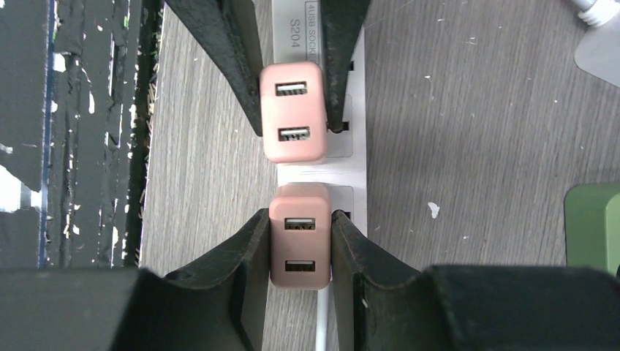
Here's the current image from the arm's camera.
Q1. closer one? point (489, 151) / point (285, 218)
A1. Point (285, 218).

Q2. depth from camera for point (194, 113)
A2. 20.6 cm.

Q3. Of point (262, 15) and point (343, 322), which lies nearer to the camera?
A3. Point (343, 322).

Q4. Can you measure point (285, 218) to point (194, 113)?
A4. 11.7 cm.

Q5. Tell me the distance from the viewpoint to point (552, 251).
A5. 19.8 cm.

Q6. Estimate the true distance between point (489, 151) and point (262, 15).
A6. 16.5 cm.

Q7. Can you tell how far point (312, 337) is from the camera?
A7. 21.4 cm.

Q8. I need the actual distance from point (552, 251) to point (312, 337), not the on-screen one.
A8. 16.4 cm.

